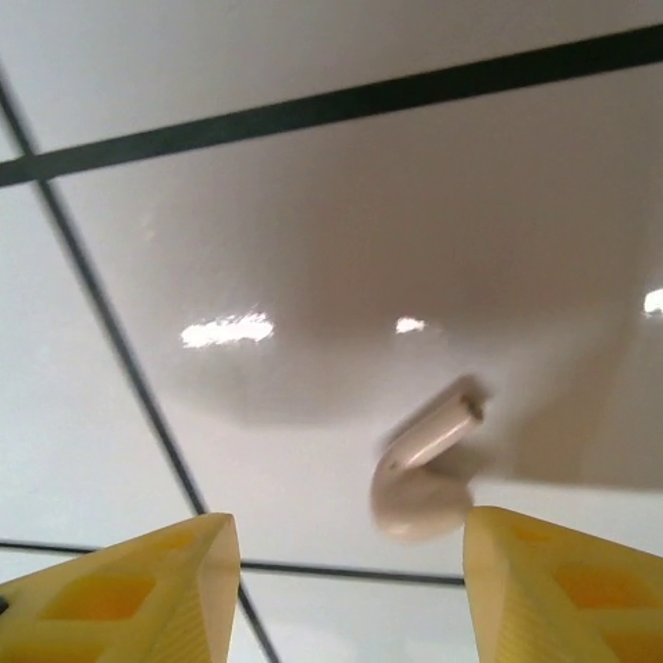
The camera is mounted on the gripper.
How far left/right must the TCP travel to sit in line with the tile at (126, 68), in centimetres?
Best guess: 3.2 cm to the left.
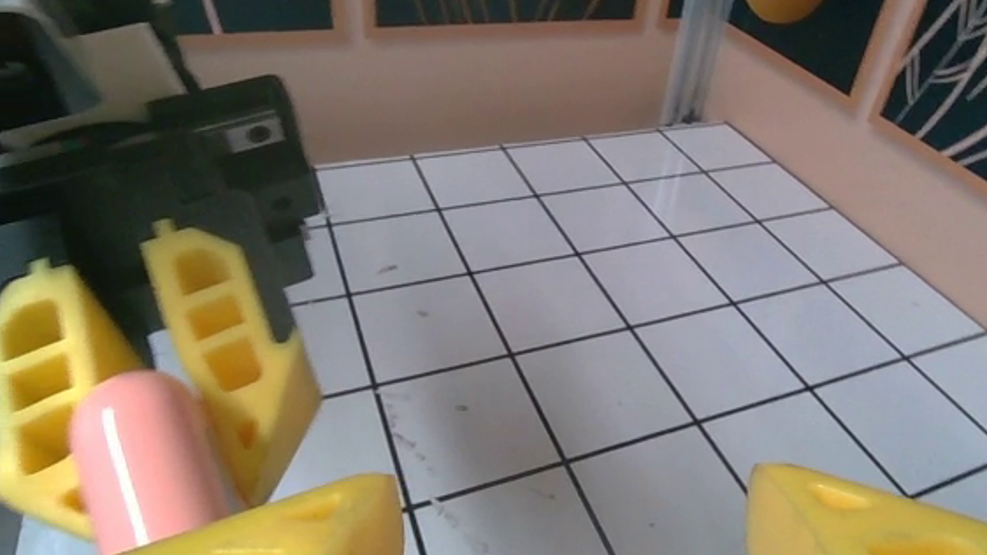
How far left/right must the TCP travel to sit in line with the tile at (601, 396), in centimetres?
Best guess: 2.9 cm to the right.
